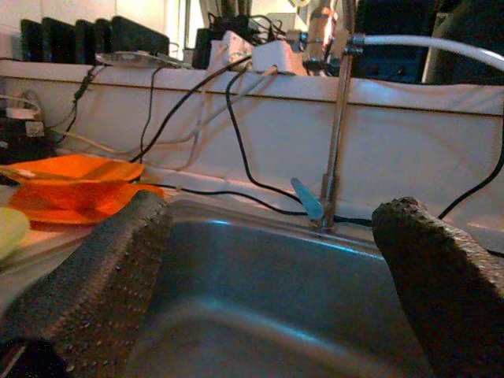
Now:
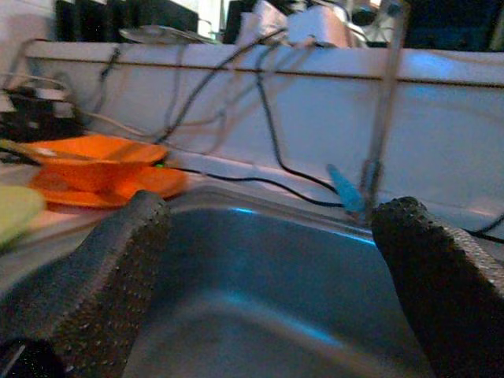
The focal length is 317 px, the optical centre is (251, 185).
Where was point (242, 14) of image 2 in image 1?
[212, 42]
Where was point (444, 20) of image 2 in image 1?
[385, 52]
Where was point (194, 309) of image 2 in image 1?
[175, 316]
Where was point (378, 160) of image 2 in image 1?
[335, 172]
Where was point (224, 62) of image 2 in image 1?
[197, 86]
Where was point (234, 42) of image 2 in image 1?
[205, 68]
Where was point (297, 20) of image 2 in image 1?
[261, 51]
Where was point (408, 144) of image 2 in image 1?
[360, 158]
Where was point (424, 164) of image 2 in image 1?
[374, 176]
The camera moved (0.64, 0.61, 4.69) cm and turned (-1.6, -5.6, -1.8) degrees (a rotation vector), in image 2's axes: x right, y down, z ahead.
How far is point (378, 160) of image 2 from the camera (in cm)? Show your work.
In image 1: (335, 172)
Lens distortion: small
With the camera's turn undone = (335, 172) rotated by (1.6, 5.6, 1.8) degrees = (370, 166)
Disparity in x = 370 - 378 = -8 px, too small to triangulate
Estimated depth: about 41.3 cm
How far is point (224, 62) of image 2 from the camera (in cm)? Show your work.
In image 1: (197, 86)
Lens distortion: small
With the camera's turn undone = (197, 86) rotated by (1.6, 5.6, 1.8) degrees = (231, 76)
Disparity in y = 76 - 62 = 14 px
Pixels from centre = 76 - 185 = -109 px
Depth = (focal length * move down - pixels from centre * move ahead) / disparity = (317 * 0.61 - (-109) * 4.69) / 14 = (193.37 - (-511.21)) / 14 = 704.58 / 14 = 50.3 cm
